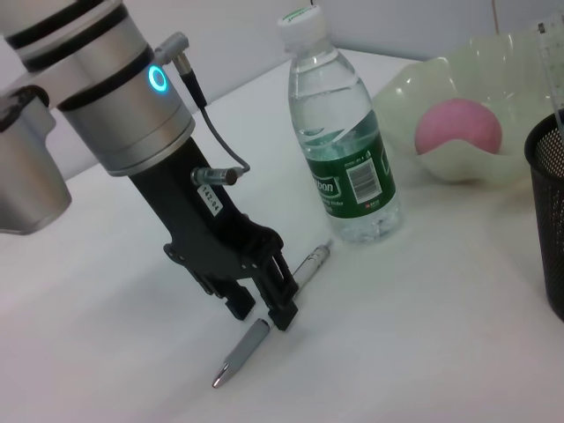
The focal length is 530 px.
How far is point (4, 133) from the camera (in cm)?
21.5
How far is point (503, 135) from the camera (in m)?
0.483
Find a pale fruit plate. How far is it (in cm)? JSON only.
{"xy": [414, 88], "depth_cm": 53.0}
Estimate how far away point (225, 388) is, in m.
0.357
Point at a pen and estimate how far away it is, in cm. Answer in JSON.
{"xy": [246, 347], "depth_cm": 37.1}
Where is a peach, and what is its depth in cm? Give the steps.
Location: (458, 129)
Endpoints: (417, 127), (500, 126)
Size in pixels = sqrt((500 - 417)^2 + (127 - 126)^2) = 83 px
Actual size ≈ 6.5 cm
Distance from the camera = focal length * actual size / size in pixels = 530 * 6.5 / 83 = 41.5 cm
